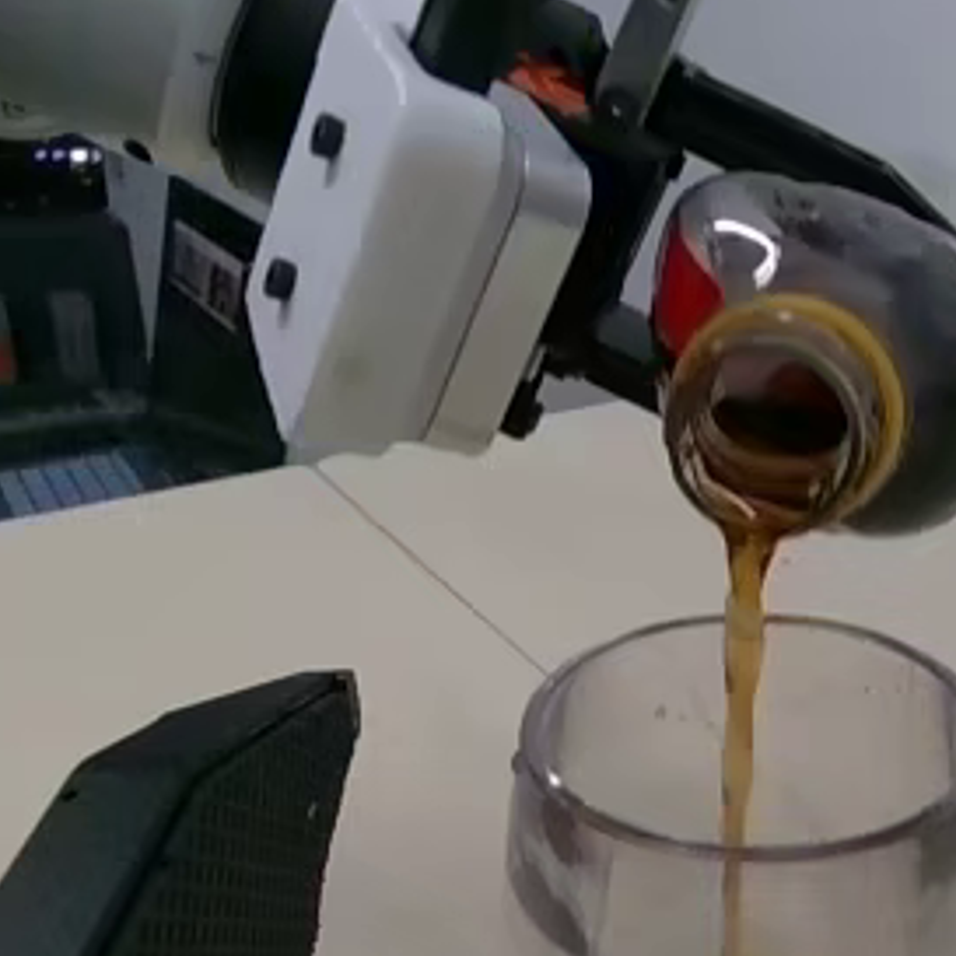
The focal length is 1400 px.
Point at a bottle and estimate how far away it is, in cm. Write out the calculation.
Pixel: (863, 372)
Endpoints: (857, 197), (857, 530)
Apparent size = 530 − 197 = 333 px
Actual size ≈ 4.3 cm
Depth = focal length × actual size ÷ apparent size = 1400 × 4.3 ÷ 333 = 18.1 cm
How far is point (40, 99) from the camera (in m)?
0.234
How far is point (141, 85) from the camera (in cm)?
22.8
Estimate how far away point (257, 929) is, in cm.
8.1
